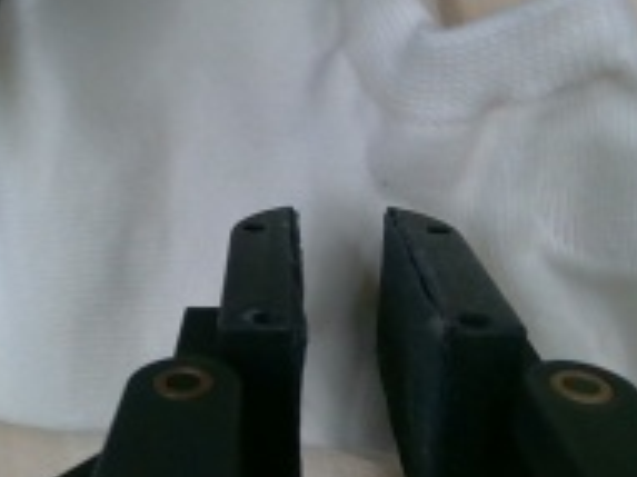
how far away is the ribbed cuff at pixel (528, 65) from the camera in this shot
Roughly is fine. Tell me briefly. Its depth is about 0.12 meters.
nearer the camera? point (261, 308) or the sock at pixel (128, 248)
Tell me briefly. Closer: point (261, 308)
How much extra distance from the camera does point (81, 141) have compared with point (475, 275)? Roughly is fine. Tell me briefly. Point (81, 141) is 0.06 meters farther back.
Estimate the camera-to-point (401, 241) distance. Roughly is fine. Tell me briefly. I'd say 0.09 meters.
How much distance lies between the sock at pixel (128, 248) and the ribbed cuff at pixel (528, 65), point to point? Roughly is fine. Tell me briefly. Looks like 0.08 meters.
